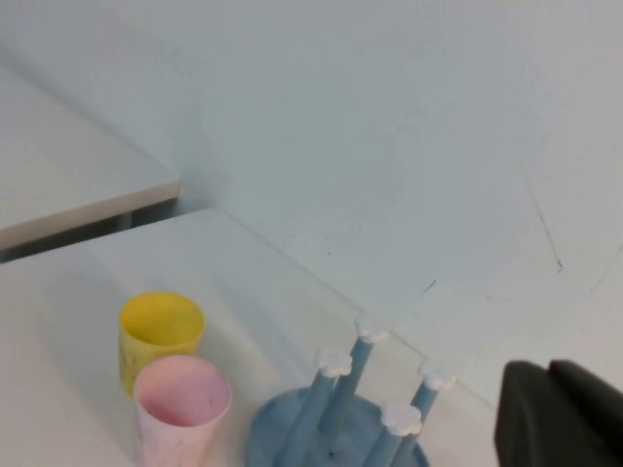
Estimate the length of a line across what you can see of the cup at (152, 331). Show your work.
Real size ≈ 8.2 cm
Edges: (119, 354), (195, 304)
Apparent size = √((195 − 119)² + (354 − 304)²) = 91 px
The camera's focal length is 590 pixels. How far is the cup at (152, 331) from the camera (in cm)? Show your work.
Distance from the camera = focal length × real size / apparent size = 590 × 8.2 / 91 = 53.2 cm
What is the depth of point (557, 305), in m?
0.592
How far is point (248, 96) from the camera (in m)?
0.768
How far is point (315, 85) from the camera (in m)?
0.696
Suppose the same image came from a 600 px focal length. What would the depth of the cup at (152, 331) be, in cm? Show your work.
Distance from the camera = focal length × real size / apparent size = 600 × 8.2 / 91 = 54.1 cm
